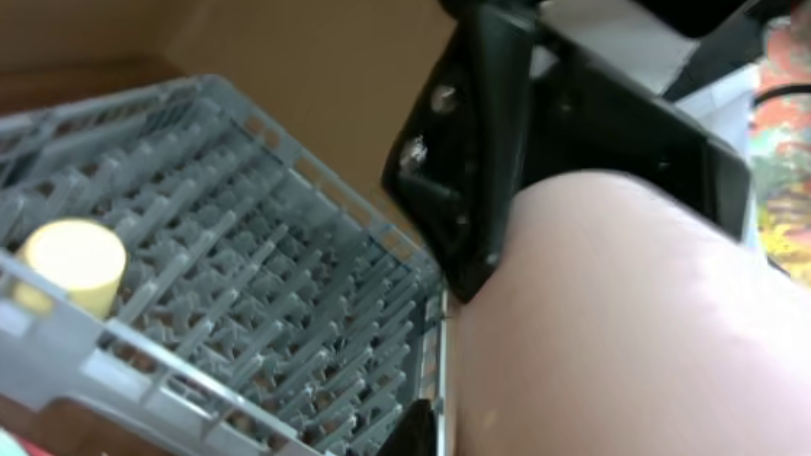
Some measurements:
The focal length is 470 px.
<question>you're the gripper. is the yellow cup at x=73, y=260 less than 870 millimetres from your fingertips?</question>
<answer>yes</answer>
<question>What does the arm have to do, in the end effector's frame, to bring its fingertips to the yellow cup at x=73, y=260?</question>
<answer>274 millimetres to the left, 75 millimetres down, 219 millimetres forward</answer>
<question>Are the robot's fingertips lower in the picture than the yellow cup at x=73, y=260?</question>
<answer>yes</answer>
